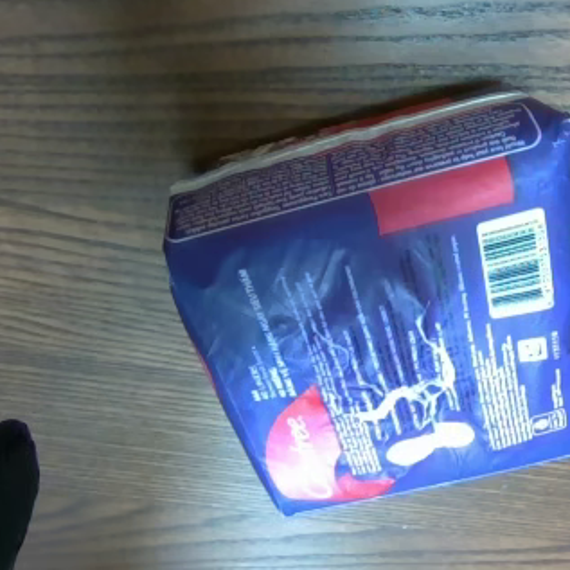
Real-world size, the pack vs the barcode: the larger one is the pack.
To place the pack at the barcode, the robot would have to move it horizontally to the right in the image.
